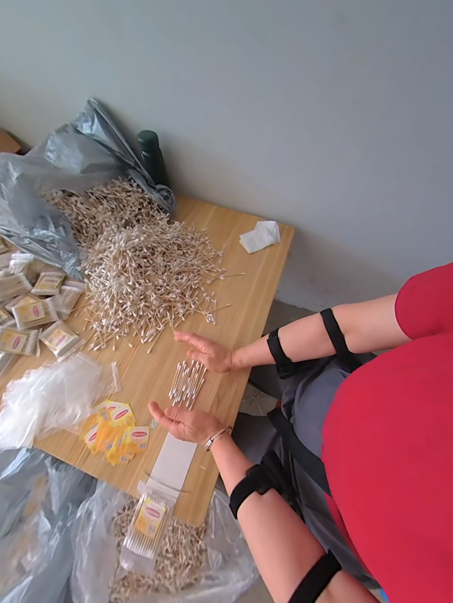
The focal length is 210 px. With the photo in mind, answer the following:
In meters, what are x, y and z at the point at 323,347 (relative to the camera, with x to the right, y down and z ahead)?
(0.163, 0.077, 0.356)

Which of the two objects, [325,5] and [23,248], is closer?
[325,5]

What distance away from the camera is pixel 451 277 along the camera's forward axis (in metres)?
0.204

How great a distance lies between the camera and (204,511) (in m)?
0.375

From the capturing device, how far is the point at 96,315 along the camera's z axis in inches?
20.14

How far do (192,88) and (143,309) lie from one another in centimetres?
49.6

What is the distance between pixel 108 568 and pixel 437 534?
2.642 feet

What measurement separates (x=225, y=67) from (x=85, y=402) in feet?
2.212

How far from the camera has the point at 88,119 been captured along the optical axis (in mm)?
555

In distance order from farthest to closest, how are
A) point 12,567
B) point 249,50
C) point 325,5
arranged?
1. point 12,567
2. point 249,50
3. point 325,5

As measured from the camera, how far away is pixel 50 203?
0.541 m

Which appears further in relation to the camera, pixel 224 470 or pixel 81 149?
pixel 81 149

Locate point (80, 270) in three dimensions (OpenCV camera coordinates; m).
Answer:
(-0.358, -0.077, 0.519)

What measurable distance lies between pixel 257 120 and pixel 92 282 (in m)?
0.507

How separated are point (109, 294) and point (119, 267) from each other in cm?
6.8

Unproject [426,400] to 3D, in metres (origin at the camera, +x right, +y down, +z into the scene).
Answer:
(0.166, 0.082, 0.177)

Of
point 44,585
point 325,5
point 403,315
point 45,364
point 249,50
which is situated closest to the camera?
point 325,5

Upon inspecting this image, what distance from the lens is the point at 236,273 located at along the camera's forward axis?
0.580 m

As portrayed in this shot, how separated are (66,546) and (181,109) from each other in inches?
45.32

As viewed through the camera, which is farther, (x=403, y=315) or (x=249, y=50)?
(x=249, y=50)

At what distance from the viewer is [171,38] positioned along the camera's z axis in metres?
0.395

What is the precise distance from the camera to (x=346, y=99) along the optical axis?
27.1cm

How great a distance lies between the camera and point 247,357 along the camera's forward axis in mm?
411
